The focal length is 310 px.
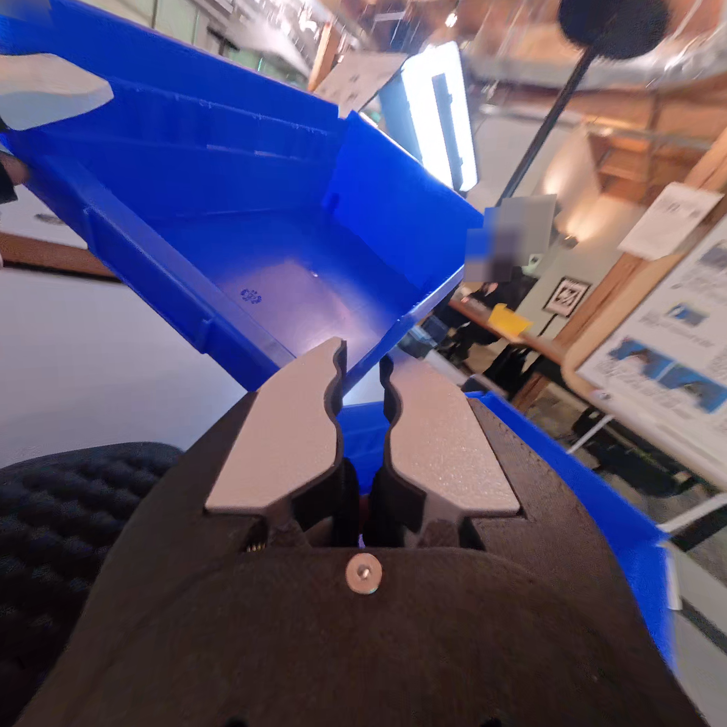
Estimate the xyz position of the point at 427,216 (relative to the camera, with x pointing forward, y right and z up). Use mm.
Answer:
(329, 69, 159)

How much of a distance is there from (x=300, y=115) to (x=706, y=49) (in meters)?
3.35

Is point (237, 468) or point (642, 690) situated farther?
point (237, 468)

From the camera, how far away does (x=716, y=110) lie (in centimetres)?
298.0

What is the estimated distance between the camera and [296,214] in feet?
1.09

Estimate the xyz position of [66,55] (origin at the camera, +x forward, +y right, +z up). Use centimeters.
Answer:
(14.3, -13.9, 14.4)

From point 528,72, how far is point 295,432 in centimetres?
424.7

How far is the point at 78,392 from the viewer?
0.826 feet

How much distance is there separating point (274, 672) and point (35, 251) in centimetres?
50.0

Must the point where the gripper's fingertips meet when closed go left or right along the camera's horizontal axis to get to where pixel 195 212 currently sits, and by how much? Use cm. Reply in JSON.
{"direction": "left", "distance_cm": 13.2}

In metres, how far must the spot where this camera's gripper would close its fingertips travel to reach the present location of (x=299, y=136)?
0.25

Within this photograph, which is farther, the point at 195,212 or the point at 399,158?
the point at 399,158

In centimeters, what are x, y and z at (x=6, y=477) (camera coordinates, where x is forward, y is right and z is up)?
(17.0, -19.9, -6.4)

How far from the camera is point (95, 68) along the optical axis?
15.3cm

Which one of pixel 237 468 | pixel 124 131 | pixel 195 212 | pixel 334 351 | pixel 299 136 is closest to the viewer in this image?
pixel 237 468

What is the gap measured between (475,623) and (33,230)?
1.764ft

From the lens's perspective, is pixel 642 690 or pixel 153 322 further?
pixel 153 322

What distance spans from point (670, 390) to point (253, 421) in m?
0.53

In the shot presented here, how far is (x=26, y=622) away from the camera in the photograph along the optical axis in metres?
0.13

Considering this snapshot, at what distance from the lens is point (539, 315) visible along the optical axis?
3.20m

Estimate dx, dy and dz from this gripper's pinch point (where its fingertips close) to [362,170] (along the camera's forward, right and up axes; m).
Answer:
(0.193, 0.001, 0.205)

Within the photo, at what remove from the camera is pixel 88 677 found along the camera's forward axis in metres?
0.04

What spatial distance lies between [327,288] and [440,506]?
23.7cm

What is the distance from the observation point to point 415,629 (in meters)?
0.04

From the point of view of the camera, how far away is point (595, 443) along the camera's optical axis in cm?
145.6

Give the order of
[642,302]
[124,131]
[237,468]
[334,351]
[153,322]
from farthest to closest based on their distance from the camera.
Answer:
1. [642,302]
2. [153,322]
3. [124,131]
4. [334,351]
5. [237,468]

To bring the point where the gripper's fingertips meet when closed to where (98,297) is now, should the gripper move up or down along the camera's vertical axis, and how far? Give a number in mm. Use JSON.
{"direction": "up", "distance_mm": 71}
